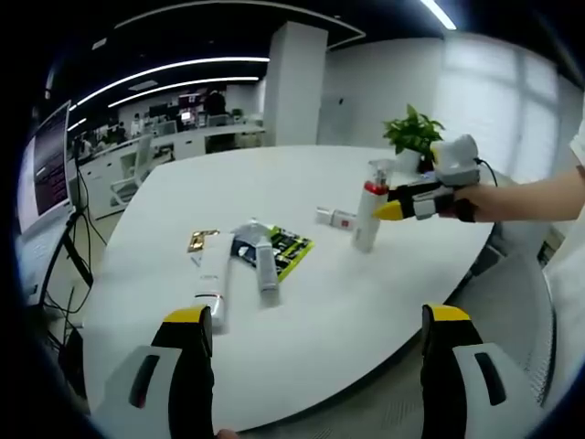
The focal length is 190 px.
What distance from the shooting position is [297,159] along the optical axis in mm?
882

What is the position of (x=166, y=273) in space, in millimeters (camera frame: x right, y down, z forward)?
(-254, 83, 261)

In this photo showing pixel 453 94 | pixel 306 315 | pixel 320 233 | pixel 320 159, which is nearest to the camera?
pixel 306 315

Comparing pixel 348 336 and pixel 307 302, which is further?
pixel 307 302

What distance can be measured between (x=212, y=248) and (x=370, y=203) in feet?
0.922

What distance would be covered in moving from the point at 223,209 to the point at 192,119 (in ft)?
15.554

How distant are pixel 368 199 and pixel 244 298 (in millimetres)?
249

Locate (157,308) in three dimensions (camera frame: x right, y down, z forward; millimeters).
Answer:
(-232, 125, 201)

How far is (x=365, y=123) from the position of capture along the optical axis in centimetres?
262.5

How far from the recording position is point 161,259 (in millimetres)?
285

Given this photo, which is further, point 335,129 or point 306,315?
point 335,129

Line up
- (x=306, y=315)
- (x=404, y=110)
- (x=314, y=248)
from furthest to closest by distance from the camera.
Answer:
1. (x=404, y=110)
2. (x=314, y=248)
3. (x=306, y=315)

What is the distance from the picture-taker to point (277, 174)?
0.686 m

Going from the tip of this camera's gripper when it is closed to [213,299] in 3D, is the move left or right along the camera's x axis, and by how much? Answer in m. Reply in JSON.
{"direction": "left", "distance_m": 0.123}

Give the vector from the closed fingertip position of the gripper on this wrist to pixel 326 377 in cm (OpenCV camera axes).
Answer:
(1.9, 12.1, 4.4)

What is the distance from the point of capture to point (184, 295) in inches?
9.21

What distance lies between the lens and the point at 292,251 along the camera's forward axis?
346mm

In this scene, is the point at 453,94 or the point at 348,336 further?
the point at 453,94

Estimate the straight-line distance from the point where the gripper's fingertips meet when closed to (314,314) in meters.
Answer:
0.139

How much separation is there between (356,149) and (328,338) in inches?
52.02

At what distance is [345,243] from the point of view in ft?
1.252

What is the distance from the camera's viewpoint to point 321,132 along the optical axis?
341.1 cm

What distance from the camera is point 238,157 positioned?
878 mm

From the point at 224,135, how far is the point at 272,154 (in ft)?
8.615

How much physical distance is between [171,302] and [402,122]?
121.4 centimetres

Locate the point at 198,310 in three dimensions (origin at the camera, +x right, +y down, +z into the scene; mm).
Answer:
(-62, 47, 85)

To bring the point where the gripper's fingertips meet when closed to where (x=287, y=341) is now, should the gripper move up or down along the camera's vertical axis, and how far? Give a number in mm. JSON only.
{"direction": "down", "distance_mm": 92}
